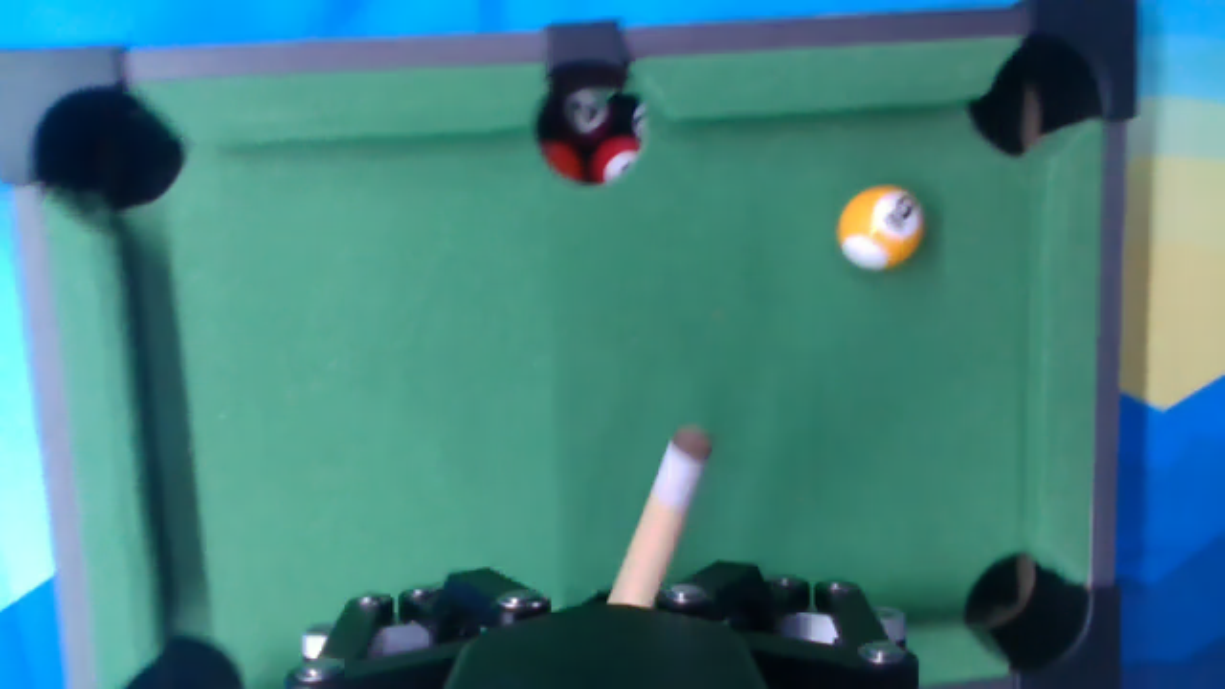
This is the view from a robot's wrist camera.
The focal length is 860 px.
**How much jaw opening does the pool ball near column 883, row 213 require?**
2.6 cm.

